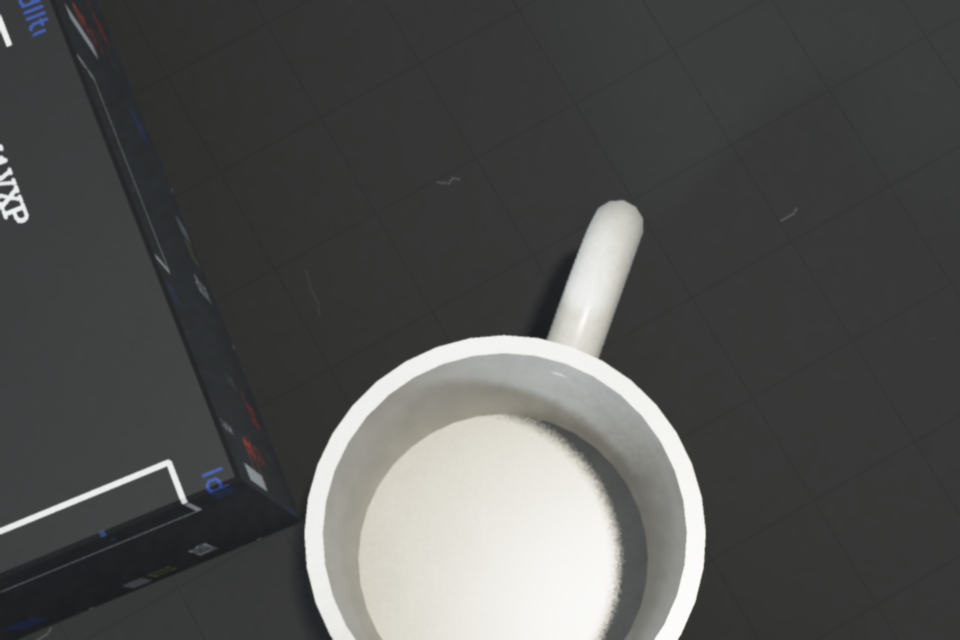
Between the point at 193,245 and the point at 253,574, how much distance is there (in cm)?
7.4

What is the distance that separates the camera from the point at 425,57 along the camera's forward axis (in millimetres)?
407

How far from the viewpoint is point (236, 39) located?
1.341 feet

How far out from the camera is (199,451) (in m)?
0.30

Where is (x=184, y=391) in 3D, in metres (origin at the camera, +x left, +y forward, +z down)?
(0.049, 0.297, 0.012)

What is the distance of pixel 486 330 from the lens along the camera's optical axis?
39.6 centimetres

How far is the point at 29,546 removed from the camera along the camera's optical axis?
293 mm

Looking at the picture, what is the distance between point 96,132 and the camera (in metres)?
0.31

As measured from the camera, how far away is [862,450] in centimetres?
39.0

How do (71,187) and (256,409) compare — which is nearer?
(71,187)

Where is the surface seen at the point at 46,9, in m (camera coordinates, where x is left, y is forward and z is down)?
(0.075, 0.310, -0.054)

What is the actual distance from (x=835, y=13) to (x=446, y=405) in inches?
5.26

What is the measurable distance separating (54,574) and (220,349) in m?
0.06

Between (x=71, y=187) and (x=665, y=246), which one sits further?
(x=665, y=246)

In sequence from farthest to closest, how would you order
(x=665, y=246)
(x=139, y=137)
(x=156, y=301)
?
(x=665, y=246) → (x=139, y=137) → (x=156, y=301)

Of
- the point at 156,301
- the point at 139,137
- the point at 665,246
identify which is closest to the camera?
the point at 156,301

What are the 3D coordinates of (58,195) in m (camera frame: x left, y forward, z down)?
(0.072, 0.304, -0.021)

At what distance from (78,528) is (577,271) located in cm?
9.9

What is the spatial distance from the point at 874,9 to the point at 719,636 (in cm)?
14.6

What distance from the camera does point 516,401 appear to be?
367 millimetres

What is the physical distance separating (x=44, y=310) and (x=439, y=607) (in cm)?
12.1

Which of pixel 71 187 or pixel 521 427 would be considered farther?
pixel 521 427

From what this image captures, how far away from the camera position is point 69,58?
1.011 feet
